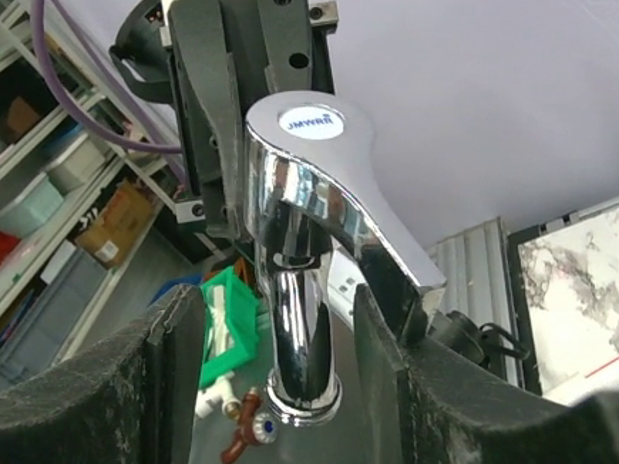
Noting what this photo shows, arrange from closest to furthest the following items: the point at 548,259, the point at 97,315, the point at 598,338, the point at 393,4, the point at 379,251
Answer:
the point at 379,251, the point at 598,338, the point at 393,4, the point at 548,259, the point at 97,315

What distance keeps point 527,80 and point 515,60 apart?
0.091 feet

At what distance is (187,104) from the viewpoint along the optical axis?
235mm

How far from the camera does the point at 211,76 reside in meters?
0.21

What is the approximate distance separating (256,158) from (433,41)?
554 mm

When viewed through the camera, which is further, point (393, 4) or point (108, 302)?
point (108, 302)

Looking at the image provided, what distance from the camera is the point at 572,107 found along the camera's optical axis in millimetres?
633

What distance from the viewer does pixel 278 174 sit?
11.7cm

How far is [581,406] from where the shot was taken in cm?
3.5

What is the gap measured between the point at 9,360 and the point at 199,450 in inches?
54.03

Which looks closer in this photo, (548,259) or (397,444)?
(397,444)

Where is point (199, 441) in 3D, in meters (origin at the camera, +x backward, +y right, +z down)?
(-0.816, -0.161, 0.307)

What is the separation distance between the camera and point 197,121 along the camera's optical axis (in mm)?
234

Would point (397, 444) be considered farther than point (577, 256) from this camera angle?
No

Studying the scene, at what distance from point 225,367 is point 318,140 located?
79.7cm

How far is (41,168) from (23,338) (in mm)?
838

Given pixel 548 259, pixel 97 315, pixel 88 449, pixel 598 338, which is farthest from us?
pixel 97 315

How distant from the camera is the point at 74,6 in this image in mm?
665

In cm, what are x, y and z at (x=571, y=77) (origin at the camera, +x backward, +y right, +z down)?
(-61.2, 28.7, -17.0)

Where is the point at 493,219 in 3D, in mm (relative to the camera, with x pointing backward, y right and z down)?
(-755, 247, -17)

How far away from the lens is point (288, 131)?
120 millimetres

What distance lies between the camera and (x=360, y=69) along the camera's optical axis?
65.5 cm

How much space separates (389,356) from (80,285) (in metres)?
2.31
